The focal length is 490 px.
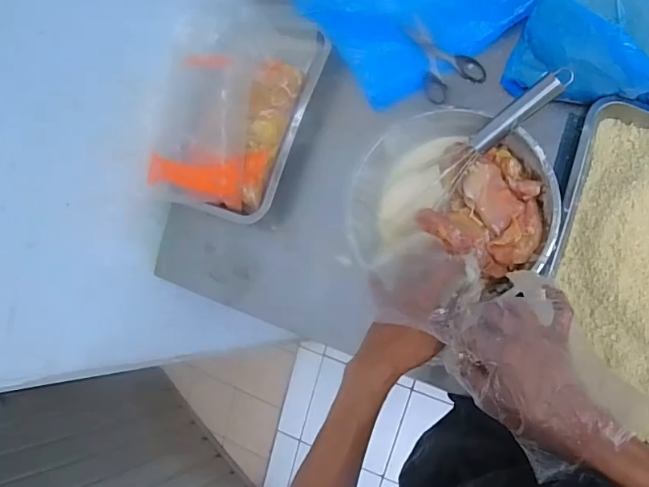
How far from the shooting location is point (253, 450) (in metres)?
1.642

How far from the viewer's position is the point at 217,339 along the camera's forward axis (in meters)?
1.042

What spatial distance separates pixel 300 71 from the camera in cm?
69.2

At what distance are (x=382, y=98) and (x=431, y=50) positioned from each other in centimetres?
9.6

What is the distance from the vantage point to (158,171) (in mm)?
689

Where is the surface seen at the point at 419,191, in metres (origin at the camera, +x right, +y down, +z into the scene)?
(0.111, -0.063, 0.577)

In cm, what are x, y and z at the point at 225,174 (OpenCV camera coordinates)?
(-14.0, -9.8, 67.9)

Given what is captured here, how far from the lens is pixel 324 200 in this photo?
66.6 centimetres

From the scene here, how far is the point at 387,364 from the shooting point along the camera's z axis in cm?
40.4

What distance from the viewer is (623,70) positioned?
40.3cm

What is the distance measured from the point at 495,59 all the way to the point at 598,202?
23.4 cm

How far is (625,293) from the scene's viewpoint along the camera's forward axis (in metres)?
0.473

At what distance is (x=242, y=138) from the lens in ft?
2.214

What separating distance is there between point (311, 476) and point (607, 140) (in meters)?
0.498

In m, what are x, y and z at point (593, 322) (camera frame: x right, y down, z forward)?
(0.307, 0.084, 0.500)
